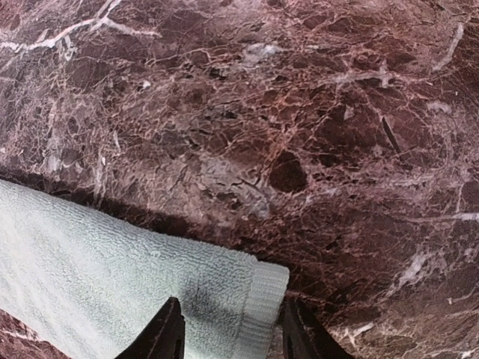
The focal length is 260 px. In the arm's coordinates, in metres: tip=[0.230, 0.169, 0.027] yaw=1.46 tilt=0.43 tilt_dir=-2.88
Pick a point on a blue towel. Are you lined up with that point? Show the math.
Blue towel: at (87, 277)
Where the gripper would land: (234, 306)
Error right in the picture: about -0.079 m
Error up in the picture: about 0.001 m
Picture right, in the arm's axes = (cos(yaw), sin(yaw)) = (cos(1.46), sin(1.46)) = (0.111, 0.994)
Picture up, in the arm's axes = (-sin(yaw), cos(yaw)) = (-0.994, 0.111)
Move = error right * picture right + error up * picture up = -0.079 * (0.111, 0.994) + 0.001 * (-0.994, 0.111) = (-0.010, -0.078) m
Target = tip + move = (0.230, 0.169) + (-0.010, -0.078) = (0.220, 0.091) m
Length of the move = sqrt((-0.010)^2 + (-0.078)^2) = 0.079 m
Lined up (within 0.02 m)? 0.079 >= 0.02, so no
